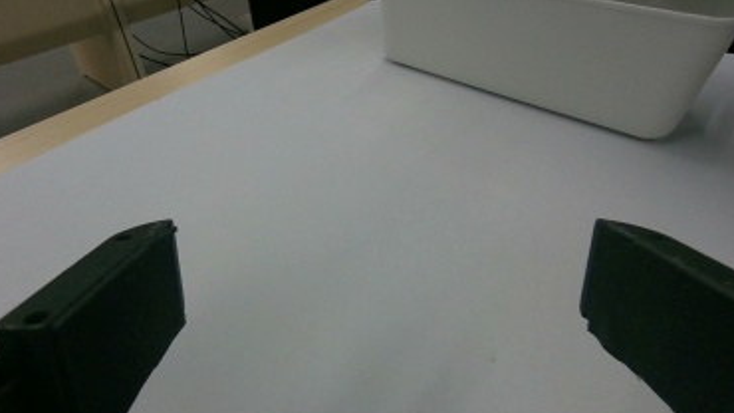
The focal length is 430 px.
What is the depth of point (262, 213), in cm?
28.2
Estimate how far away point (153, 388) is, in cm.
19.4
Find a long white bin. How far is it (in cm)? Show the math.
Position in the image: (596, 40)
Endpoints: (385, 23), (718, 61)
Apparent size = √((718 − 385)² + (61 − 23)²) = 335 px
Real size ≈ 25.4 cm
Distance from the camera = focal length × real size / apparent size = 430 × 25.4 / 335 = 32.6 cm
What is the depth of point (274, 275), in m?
0.244
